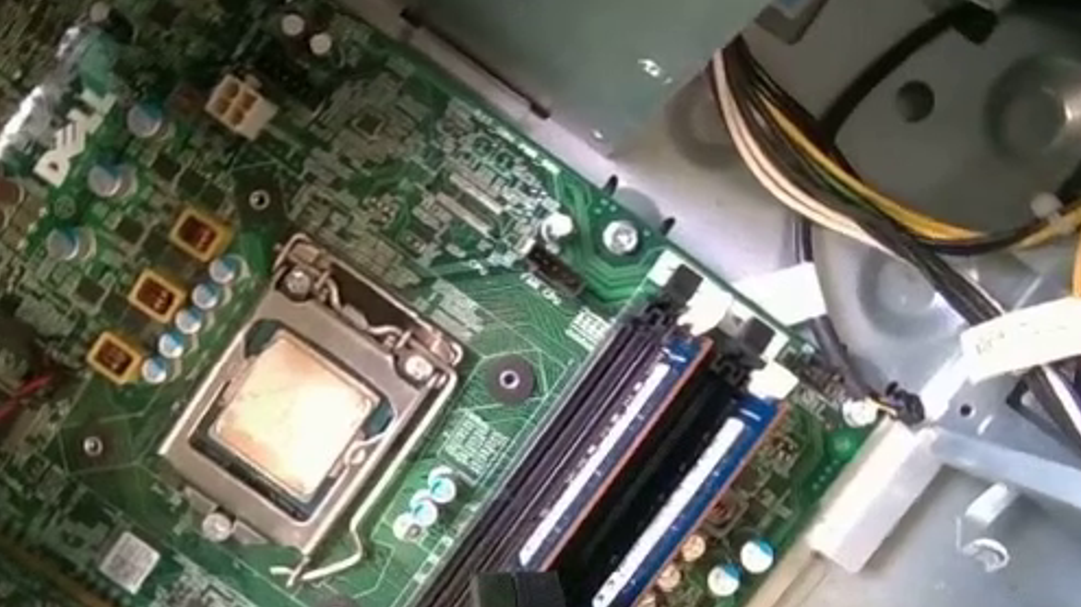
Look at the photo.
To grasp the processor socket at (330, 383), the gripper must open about 5.0 cm.
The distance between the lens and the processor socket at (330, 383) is 20.9 cm.
